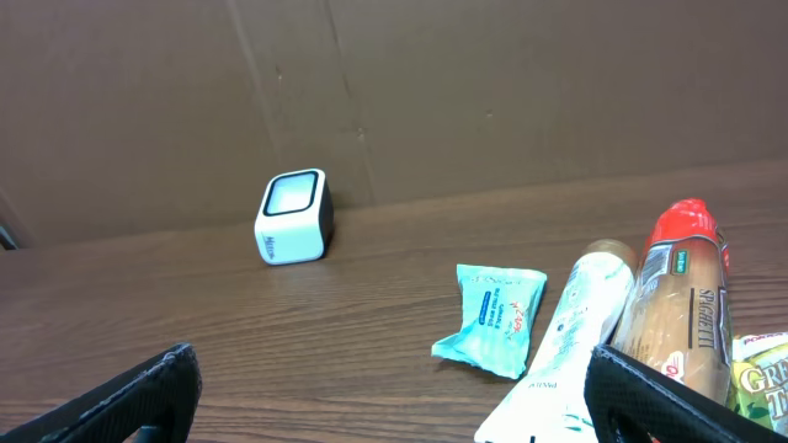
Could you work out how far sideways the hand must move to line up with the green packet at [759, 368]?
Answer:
right by 21 centimetres
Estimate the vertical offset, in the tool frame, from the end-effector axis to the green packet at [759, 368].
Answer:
down by 10 centimetres
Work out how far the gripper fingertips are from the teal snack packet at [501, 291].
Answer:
28 centimetres
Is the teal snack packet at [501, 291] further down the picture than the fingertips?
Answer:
no
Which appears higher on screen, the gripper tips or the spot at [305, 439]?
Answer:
the gripper tips
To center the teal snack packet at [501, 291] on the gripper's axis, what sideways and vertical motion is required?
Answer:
right by 10 centimetres / down by 13 centimetres
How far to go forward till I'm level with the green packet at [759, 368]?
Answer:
10 centimetres
